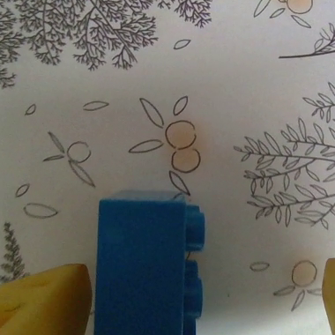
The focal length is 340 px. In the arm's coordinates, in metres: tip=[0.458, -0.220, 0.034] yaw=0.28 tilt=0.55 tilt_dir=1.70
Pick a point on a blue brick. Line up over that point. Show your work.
Blue brick: at (143, 280)
Spot straight below the gripper: (207, 278)
Gap right in the image ≈ -0.015 m
Gap up in the image ≈ 0.004 m
Image right, in the arm's axes = (cos(yaw), sin(yaw)) = (cos(0.28), sin(0.28)) = (0.961, 0.276)
Image up, in the arm's axes = (-sin(yaw), cos(yaw)) = (-0.276, 0.961)
Move = gap right × image right + gap up × image up = -0.015 × (0.961, 0.276) + 0.004 × (-0.276, 0.961) = (-0.016, 0.000) m
Goal = tip + move = (0.458, -0.220) + (-0.016, 0.000) = (0.442, -0.220) m
Length of the move = √((-0.016)² + 0.000²) = 0.016 m
Lined up already (within 0.02 m)? 0.016 < 0.02, so yes
